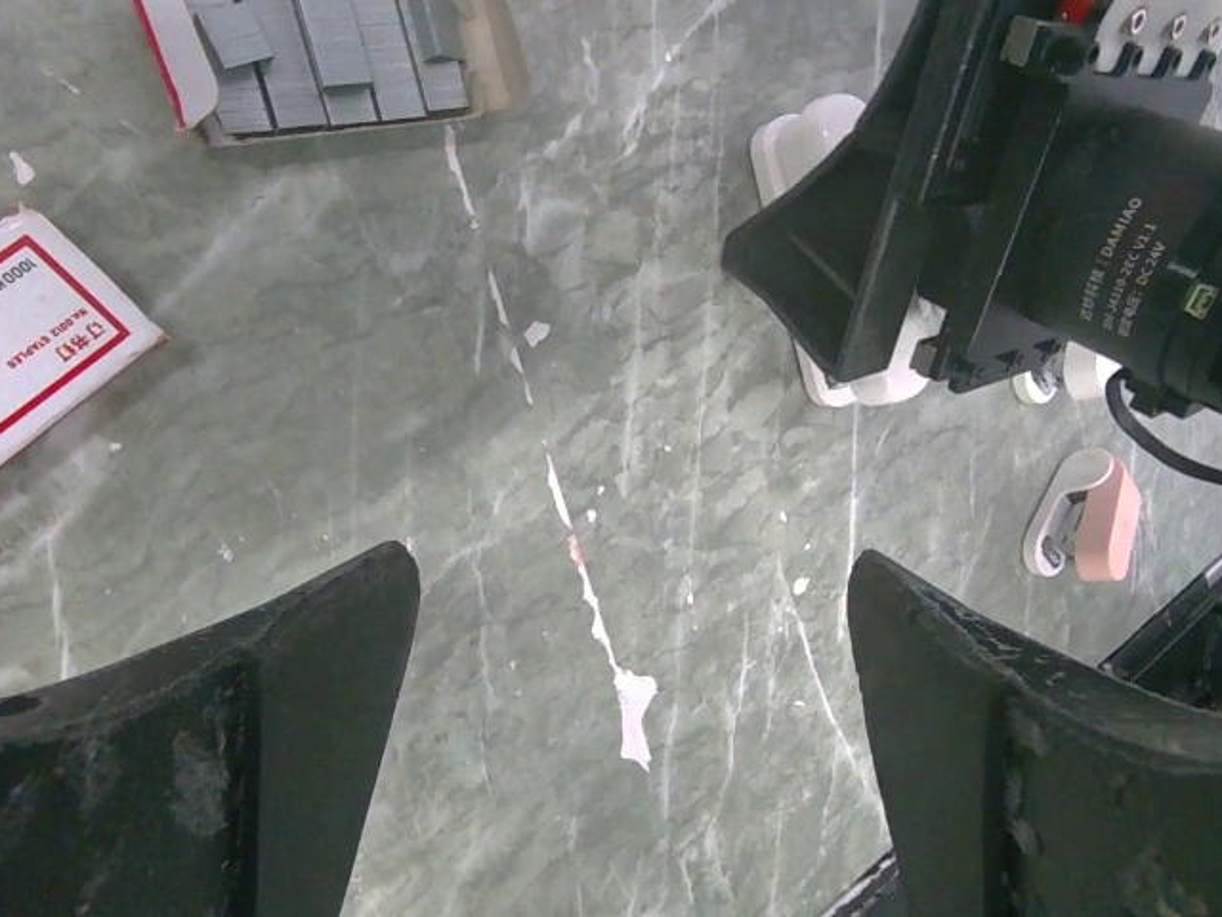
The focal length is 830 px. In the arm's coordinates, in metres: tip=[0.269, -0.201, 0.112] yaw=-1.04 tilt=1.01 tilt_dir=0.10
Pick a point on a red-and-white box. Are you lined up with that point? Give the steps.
Red-and-white box: pixel (8, 329)
Going straight down, the gripper lands at: (438, 517)
Gap right in the picture ~ -0.098 m
Gap up in the picture ~ 0.044 m
Picture right, in the arm's axes = (cos(yaw), sin(yaw)) = (cos(-1.04), sin(-1.04)) = (0.506, -0.862)
Picture up, in the arm's axes = (-sin(yaw), cos(yaw)) = (0.862, 0.506)
Move = gap right * picture right + gap up * picture up = -0.098 * (0.506, -0.862) + 0.044 * (0.862, 0.506) = (-0.012, 0.107) m
Target = tip + move = (0.269, -0.201) + (-0.012, 0.107) = (0.257, -0.094) m
Distance to move = sqrt((-0.012)**2 + 0.107**2) = 0.108 m
Lined up (within 0.02 m)? 0.108 >= 0.02, so no
